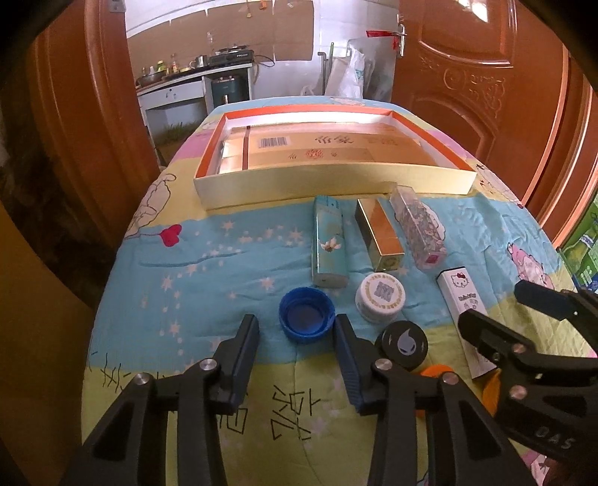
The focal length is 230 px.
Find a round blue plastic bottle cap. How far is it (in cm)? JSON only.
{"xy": [306, 311], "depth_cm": 12.3}
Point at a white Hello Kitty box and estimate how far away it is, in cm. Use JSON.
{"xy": [459, 292], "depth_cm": 12.4}
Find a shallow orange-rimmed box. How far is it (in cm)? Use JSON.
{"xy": [291, 178], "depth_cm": 18.0}
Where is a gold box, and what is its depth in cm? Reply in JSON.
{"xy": [385, 248], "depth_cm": 14.2}
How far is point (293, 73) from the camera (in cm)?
149.7
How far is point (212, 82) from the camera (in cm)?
121.6
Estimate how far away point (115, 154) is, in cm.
15.8
